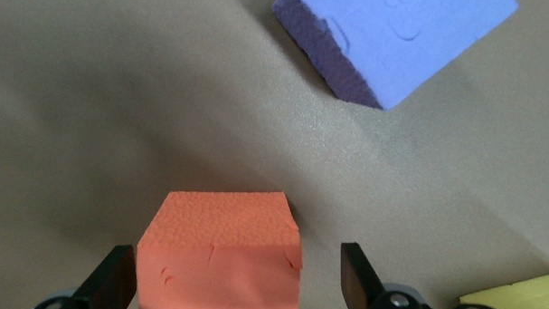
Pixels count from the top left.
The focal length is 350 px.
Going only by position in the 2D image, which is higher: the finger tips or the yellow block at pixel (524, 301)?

the finger tips

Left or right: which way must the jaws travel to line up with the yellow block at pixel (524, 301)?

right

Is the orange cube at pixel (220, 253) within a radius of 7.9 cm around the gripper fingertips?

yes

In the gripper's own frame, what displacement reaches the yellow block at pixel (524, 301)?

right: 14.6 cm, down: 3.4 cm, forward: 1.0 cm

